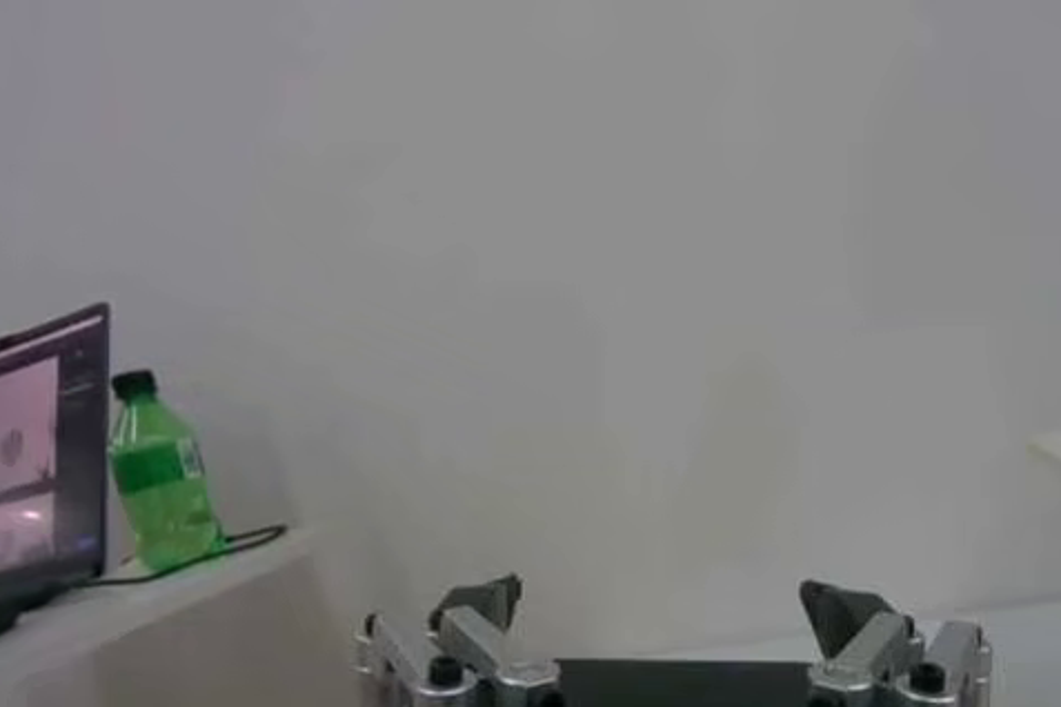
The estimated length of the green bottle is 16.3 cm.
